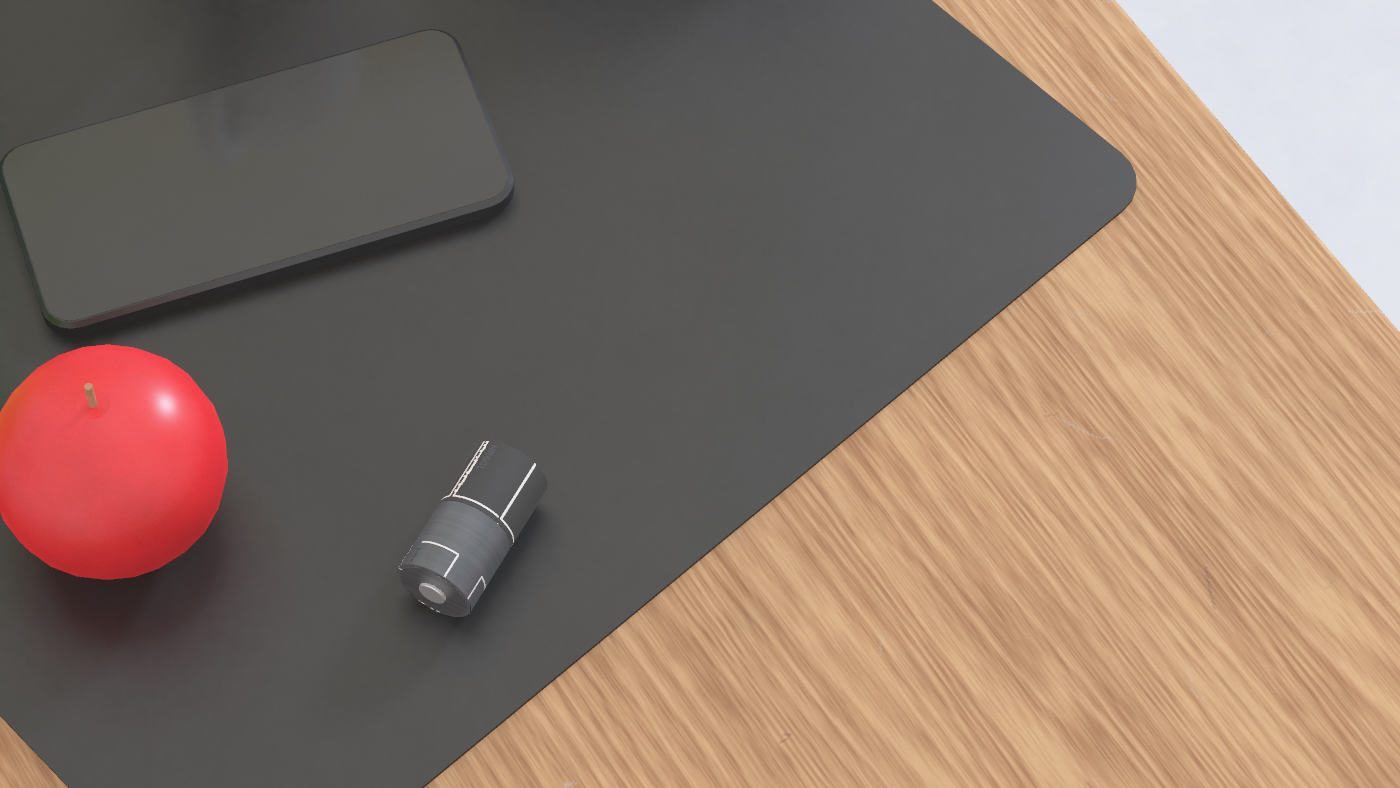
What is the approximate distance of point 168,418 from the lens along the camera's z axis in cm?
115.3

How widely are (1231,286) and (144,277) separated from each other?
35.4cm

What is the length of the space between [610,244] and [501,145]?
55mm

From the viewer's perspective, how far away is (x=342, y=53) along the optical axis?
1293mm

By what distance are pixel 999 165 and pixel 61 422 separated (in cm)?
32.9

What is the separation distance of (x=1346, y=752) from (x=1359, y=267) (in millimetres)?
1250

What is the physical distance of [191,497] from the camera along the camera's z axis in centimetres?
115.7

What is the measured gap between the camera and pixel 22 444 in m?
1.150

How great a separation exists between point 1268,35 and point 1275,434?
129.1 centimetres

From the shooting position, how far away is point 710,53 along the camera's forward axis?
1301mm

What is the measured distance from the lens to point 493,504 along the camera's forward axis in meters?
1.178

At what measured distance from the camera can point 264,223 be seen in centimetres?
125.5

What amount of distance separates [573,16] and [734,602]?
0.235 m

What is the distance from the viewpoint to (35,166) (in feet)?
4.162

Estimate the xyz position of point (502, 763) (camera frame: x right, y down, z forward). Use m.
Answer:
(-0.060, 0.112, 1.160)

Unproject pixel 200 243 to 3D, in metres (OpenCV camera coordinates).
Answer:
(-0.163, -0.049, 1.251)

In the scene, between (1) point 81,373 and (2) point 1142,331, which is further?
(2) point 1142,331

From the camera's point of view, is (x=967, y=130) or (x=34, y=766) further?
(x=967, y=130)

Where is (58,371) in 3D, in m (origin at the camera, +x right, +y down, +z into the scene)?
(-0.194, -0.007, 1.161)

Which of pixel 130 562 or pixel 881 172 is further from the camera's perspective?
pixel 881 172

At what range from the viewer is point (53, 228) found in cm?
125.5
